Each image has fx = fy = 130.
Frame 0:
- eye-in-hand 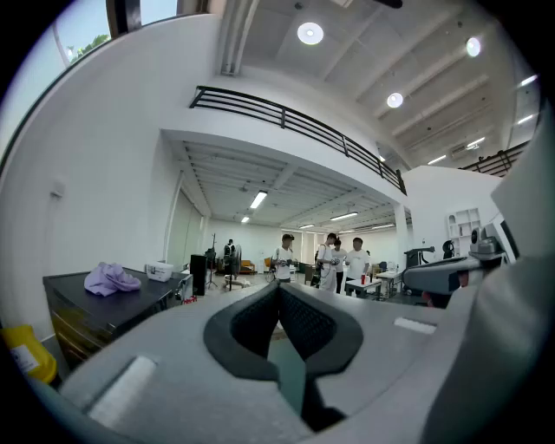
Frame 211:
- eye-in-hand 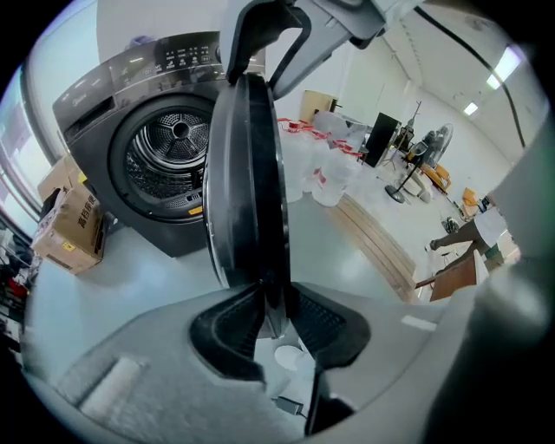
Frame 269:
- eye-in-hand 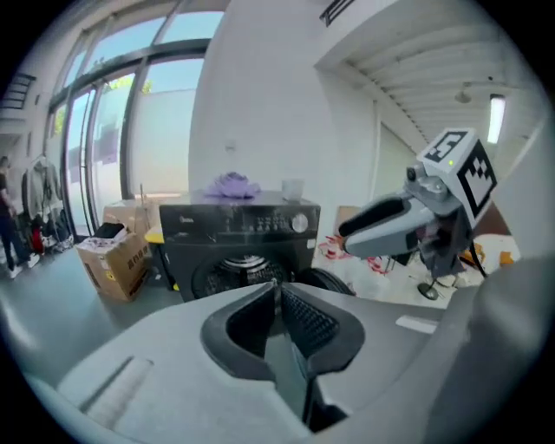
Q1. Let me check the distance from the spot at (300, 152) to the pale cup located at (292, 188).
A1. approx. 3.2 ft

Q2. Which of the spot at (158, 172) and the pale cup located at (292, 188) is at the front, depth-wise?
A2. the pale cup located at (292, 188)

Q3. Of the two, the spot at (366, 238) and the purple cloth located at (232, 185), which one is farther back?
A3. the purple cloth located at (232, 185)

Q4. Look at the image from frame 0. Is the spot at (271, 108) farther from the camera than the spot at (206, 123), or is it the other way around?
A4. the spot at (271, 108)

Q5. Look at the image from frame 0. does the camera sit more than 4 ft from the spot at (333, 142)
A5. yep

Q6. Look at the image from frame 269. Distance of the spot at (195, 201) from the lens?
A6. approx. 1.4 ft

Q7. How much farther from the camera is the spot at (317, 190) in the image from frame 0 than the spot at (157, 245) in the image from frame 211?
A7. 8.7 ft

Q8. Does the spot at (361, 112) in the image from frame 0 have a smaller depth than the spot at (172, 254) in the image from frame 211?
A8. nope

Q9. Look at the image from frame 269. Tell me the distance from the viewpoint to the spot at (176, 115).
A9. approx. 3.4 ft

